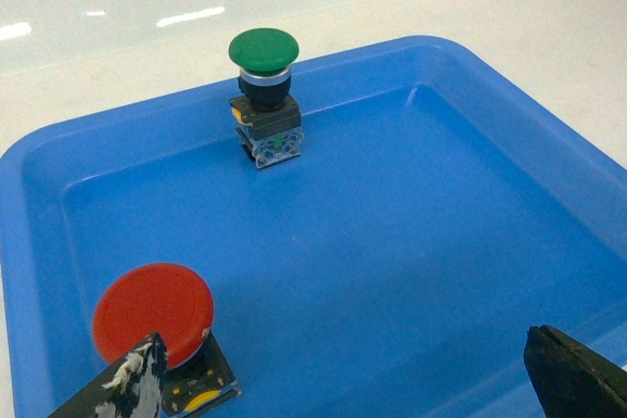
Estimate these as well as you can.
Would pulling the red button seen at <153, 314> to the right bring it closer to the centre of the photo? Answer: yes
With the camera turning leftward, would whatever is at the centre of the current view leave the shot earlier or later than the shallow blue tray seen at <43, 258>? Answer: earlier
Is the red button seen at <153, 314> neither right of the centre nor in the exact middle of the photo? Answer: yes
